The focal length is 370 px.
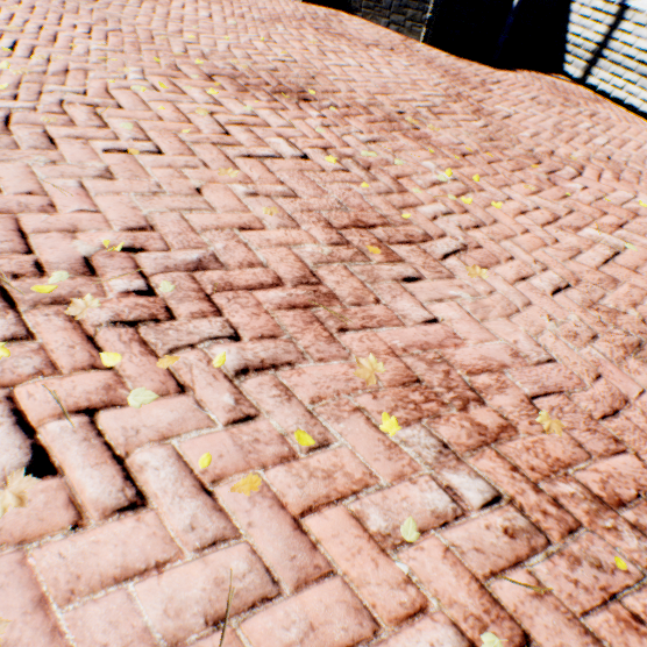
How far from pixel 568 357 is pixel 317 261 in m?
1.45

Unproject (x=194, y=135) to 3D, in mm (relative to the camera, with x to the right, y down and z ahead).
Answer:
(-954, -1397, 2697)

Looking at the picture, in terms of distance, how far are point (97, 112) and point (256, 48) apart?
2.29 metres

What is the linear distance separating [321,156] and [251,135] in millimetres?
571

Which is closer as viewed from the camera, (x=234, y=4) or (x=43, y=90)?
(x=43, y=90)

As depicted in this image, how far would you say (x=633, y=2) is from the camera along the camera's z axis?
5028 mm

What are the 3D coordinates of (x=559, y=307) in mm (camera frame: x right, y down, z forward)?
(1423, -100, 2273)

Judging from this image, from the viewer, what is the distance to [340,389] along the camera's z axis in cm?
164

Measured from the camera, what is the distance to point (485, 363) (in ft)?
6.18

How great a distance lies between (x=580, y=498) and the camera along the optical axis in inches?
60.6

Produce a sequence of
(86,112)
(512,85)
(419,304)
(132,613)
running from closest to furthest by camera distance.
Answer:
(132,613), (419,304), (86,112), (512,85)

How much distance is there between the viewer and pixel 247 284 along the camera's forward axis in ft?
6.25

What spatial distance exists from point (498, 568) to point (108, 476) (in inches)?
53.8

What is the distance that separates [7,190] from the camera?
6.55ft

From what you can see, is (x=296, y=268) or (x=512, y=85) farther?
(x=512, y=85)

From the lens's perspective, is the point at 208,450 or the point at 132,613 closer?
the point at 132,613

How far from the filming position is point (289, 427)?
1.49m

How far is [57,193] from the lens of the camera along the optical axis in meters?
2.05

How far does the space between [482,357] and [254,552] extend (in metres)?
1.36

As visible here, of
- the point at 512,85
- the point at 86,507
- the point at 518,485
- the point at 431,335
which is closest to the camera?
the point at 86,507

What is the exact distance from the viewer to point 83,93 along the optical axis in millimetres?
2785

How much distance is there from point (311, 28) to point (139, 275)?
4.93m

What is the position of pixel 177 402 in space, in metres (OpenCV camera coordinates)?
(-0.57, 0.30, 1.46)
